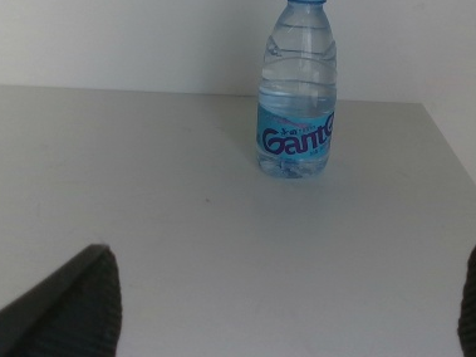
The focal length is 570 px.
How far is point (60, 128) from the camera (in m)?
0.556
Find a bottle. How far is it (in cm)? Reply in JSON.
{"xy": [299, 63], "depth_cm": 46.9}
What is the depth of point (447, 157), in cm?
57.3
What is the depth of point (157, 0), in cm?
60.9
